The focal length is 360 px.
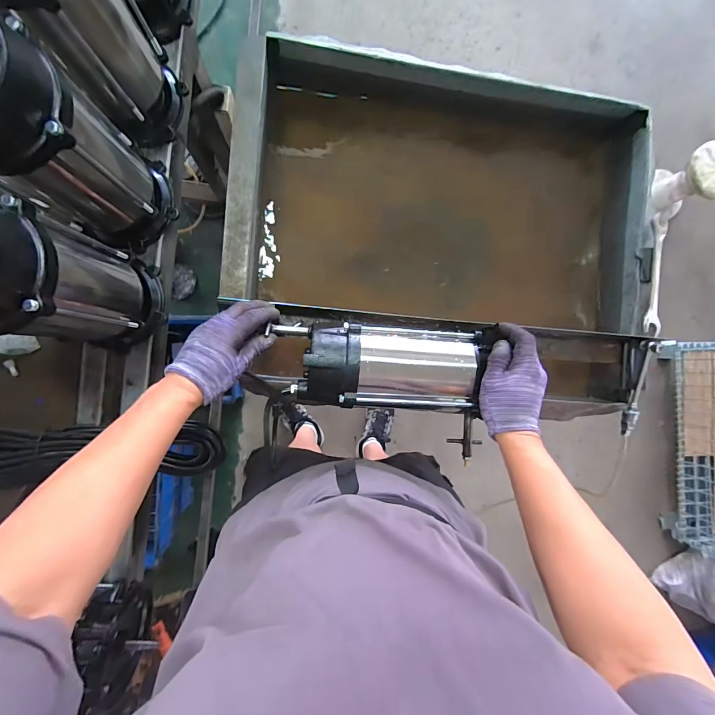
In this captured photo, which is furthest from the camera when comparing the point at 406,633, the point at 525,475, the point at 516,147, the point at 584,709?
the point at 516,147

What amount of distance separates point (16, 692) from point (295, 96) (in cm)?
88.8

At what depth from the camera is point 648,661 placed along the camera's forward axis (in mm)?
300

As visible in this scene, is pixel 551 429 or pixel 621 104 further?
pixel 551 429

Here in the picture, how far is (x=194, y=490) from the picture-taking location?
134.7 cm

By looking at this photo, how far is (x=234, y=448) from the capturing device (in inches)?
50.27

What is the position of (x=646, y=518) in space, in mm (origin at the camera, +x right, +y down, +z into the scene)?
(1281, 717, 1585)

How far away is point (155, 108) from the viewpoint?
53.0cm

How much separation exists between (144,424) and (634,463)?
6.527 feet

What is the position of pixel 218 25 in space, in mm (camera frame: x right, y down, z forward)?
(-520, -1243, 1338)

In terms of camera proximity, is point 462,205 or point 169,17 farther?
point 462,205

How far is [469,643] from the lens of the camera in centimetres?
22.3

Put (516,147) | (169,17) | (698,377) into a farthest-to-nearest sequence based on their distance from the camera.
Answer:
(698,377) → (516,147) → (169,17)

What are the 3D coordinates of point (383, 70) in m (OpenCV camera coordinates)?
(0.044, -0.490, 0.610)

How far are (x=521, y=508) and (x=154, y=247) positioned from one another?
63.7 cm

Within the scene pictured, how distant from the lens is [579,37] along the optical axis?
1.539 metres

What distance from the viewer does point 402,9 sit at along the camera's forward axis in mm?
1455

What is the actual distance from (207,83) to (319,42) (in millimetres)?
234

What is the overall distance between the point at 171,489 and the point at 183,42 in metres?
1.150

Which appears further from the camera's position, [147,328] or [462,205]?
[462,205]

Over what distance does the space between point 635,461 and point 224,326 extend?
6.304ft

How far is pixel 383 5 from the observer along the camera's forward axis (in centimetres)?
145.3

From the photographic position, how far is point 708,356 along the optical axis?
59.19 inches
